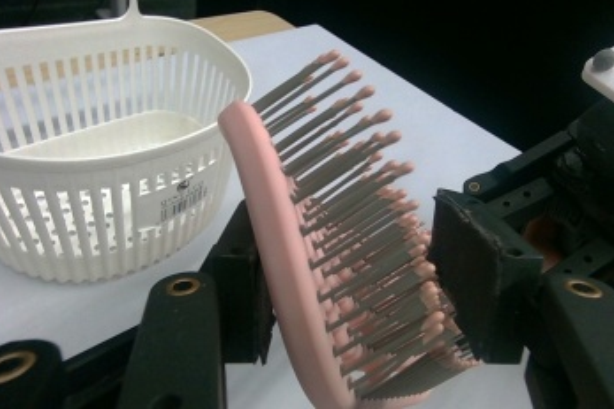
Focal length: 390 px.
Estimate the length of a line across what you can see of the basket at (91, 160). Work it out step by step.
True size ≈ 15.0 cm
Edges: (99, 20), (99, 278)
Size in pixels = 278 - 20 = 258 px
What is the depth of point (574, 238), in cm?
17.3
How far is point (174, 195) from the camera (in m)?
0.198
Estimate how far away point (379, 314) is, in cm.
8.9
